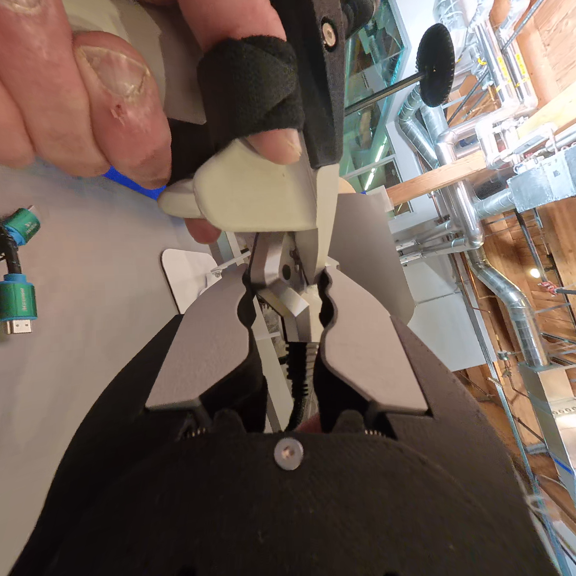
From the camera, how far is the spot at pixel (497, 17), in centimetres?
233.6 cm

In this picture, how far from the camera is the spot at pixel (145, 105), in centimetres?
7.8 cm

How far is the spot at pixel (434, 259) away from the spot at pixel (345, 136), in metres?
2.840 m

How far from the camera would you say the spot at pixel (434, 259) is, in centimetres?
431.9 cm

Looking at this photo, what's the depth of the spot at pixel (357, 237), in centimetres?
46.9 cm

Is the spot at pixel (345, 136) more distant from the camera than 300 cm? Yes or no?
yes

